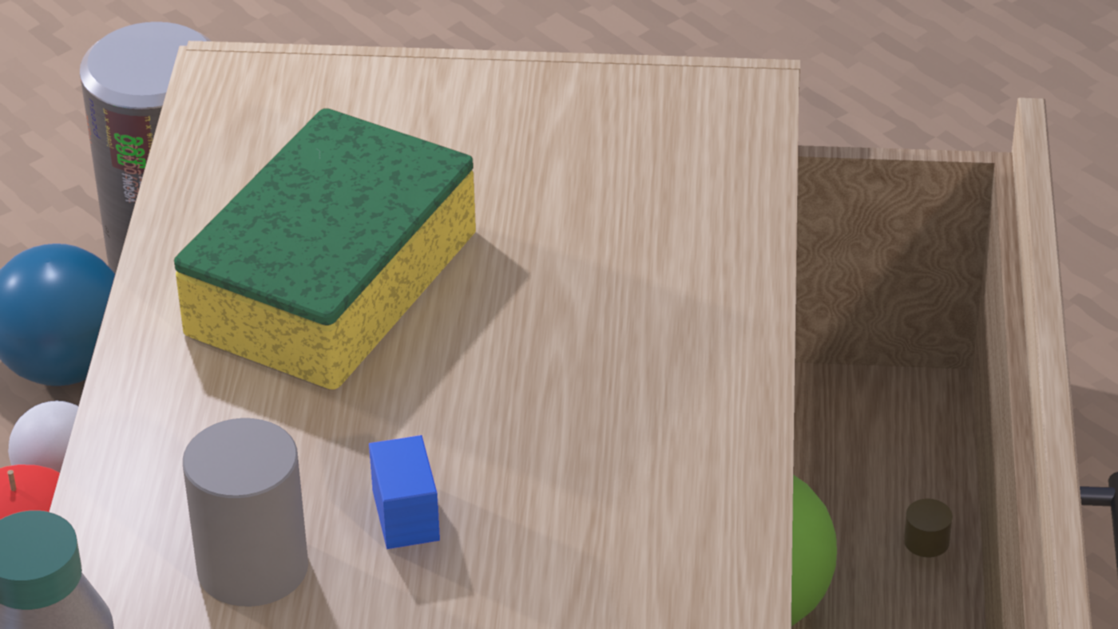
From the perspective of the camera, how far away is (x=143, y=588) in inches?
42.17

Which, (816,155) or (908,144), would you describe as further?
(908,144)

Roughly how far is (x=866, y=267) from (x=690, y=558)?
31.2 centimetres

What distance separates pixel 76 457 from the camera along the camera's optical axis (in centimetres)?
112.3

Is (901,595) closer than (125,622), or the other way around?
(125,622)

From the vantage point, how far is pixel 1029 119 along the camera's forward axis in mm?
1286

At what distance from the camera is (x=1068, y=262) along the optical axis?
1464 millimetres

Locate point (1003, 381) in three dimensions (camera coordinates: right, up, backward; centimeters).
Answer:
(18.4, -2.8, -122.9)

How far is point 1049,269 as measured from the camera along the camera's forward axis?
3.973 ft

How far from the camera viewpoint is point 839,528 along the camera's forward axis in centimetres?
131.5

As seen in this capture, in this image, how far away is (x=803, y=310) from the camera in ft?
4.514

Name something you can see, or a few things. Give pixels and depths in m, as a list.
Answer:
- sponge (327, 247): 1.152 m
- cylinder (246, 511): 1.031 m

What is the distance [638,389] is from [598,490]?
2.25 inches

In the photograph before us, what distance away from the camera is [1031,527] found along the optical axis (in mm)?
1142

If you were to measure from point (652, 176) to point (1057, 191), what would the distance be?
336 mm

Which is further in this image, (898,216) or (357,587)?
(898,216)

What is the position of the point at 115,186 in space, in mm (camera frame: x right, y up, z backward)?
(-211, 61, -1412)

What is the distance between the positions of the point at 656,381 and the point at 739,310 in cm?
5.3
